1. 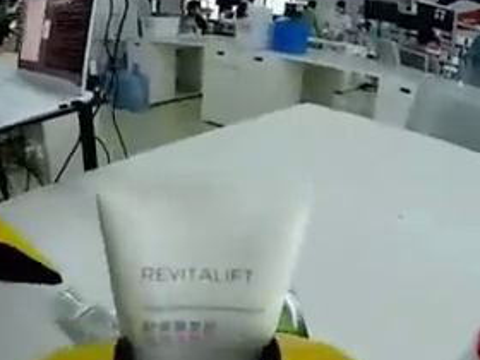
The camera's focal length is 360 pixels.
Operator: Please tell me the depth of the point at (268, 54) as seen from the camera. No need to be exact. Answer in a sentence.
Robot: I'd say 2679 millimeters.
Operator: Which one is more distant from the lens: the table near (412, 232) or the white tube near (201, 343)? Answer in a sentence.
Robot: The table is more distant.
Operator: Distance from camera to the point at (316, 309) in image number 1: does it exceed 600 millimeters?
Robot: no
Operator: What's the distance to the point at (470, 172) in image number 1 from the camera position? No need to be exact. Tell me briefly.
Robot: Somewhere near 756 millimeters.
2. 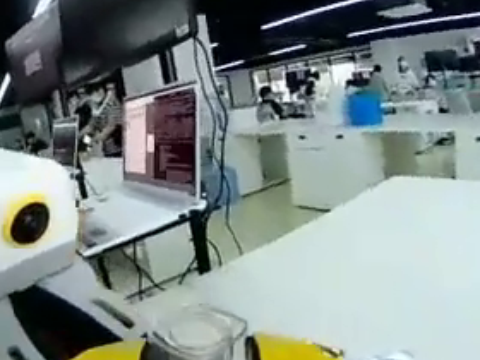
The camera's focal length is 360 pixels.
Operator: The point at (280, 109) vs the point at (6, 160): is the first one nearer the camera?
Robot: no
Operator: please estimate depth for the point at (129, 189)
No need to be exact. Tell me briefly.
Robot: Roughly 907 millimeters.
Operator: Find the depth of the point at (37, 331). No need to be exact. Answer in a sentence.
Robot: It's 150 millimeters away.
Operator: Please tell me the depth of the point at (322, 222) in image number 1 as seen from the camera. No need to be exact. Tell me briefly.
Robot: 521 millimeters from the camera.
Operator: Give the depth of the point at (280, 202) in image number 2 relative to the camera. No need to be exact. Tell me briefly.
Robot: Around 3590 millimeters.
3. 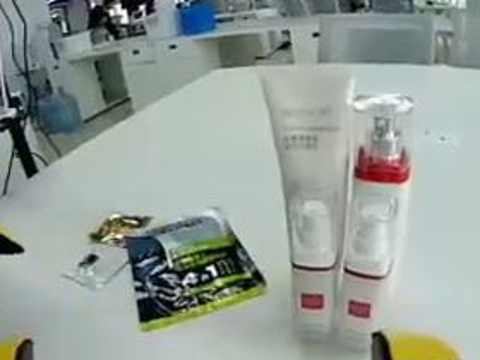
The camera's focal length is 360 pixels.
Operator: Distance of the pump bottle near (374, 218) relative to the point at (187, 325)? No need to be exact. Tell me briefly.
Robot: 183 millimeters
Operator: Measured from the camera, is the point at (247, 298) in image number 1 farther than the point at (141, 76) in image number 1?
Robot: no
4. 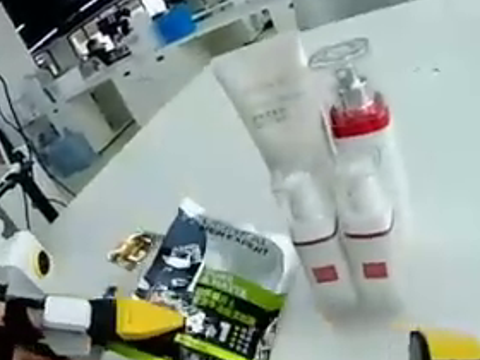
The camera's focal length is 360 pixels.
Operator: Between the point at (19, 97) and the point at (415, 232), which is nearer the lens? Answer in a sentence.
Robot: The closer one is the point at (415, 232).
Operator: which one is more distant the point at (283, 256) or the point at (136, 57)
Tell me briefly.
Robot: The point at (136, 57), by depth.
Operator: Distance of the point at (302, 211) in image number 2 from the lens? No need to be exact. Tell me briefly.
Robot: Roughly 3215 millimeters from the viewpoint.
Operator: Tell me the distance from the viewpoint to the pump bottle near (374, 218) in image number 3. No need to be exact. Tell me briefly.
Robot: Roughly 192 millimeters.
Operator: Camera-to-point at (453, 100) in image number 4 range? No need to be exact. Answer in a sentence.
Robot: It's about 401 millimeters away.
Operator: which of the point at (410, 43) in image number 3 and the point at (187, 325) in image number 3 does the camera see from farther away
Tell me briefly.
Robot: The point at (410, 43) in image number 3, by depth.
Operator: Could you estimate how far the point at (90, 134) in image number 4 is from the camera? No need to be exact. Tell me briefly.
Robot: About 3531 millimeters from the camera.
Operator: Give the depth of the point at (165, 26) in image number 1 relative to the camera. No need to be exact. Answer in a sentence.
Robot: The point at (165, 26) in image number 1 sits about 3539 millimeters away.
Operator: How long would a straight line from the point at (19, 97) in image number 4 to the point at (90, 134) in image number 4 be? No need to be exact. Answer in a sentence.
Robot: The distance is about 1053 millimeters.
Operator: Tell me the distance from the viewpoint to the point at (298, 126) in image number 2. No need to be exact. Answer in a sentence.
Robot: The depth is 3223 millimeters.
